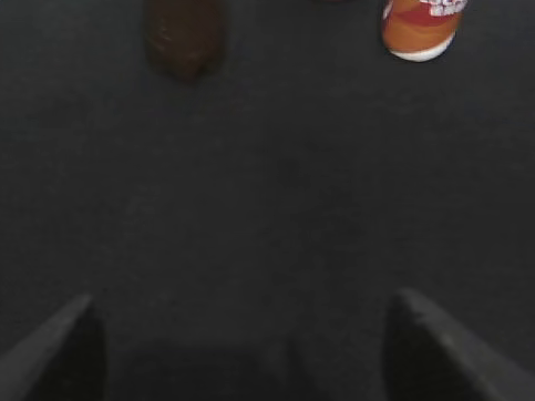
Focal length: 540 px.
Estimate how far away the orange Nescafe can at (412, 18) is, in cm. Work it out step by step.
Physical span ≈ 5.4 cm
Endpoints: (382, 18), (460, 18)
Span in pixels = 460 - 382 = 78 px
Distance = focal length · physical span / span in pixels = 540 · 5.4 / 78 = 37.4 cm
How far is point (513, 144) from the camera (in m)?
0.364
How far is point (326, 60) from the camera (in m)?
0.402
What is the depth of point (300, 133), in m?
0.365
